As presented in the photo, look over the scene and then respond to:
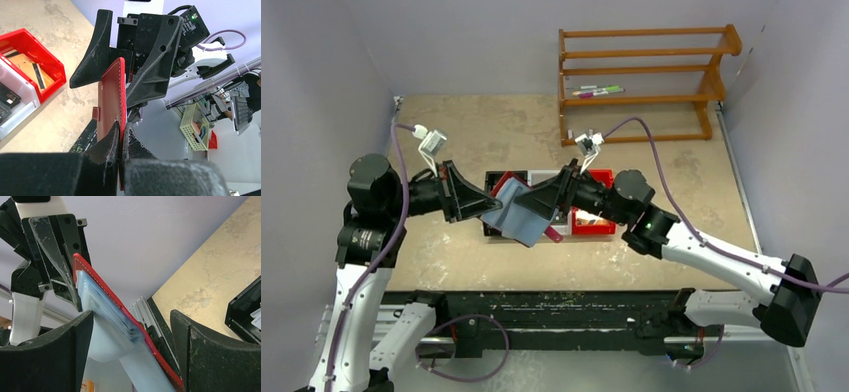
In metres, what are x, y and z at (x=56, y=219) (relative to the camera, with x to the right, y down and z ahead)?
(-0.094, -0.094, 0.194)

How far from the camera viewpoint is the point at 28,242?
195mm

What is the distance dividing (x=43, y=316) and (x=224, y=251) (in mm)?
762

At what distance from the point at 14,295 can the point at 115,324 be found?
0.289m

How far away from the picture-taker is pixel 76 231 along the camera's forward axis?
0.199 meters

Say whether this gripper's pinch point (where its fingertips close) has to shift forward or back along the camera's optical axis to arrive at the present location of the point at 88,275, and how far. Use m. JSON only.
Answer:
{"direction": "back", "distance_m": 0.019}

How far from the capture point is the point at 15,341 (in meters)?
0.389

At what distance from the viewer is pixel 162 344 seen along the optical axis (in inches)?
20.69

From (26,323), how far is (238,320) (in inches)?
19.58

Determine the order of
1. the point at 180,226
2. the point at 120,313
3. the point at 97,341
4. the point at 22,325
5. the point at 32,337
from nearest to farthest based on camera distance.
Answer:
the point at 120,313 → the point at 97,341 → the point at 22,325 → the point at 32,337 → the point at 180,226

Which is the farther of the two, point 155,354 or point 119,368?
point 119,368

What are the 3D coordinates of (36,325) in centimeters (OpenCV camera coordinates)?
(-23.4, 7.2, 38.5)

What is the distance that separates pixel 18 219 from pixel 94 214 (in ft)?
1.177

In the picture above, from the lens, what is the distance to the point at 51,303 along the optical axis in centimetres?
69.9

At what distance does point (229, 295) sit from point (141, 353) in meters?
0.416

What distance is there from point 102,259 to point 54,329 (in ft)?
1.895

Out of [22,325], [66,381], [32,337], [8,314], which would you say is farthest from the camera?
[8,314]

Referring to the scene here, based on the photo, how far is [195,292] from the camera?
0.553 meters

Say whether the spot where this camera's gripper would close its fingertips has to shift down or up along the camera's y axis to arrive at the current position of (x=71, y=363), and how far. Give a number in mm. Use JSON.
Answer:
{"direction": "down", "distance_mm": 24}

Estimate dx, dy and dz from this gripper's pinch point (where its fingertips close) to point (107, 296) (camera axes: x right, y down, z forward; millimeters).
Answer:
(-19, -16, -23)

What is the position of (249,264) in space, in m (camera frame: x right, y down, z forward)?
(0.331, -0.091, 0.452)

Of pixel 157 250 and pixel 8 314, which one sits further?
pixel 8 314

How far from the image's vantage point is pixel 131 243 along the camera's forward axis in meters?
0.634

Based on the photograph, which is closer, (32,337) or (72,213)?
(32,337)

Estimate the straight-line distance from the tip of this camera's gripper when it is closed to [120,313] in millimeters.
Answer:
25

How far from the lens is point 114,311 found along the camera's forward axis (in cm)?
12.6

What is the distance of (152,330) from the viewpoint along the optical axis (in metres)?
0.598
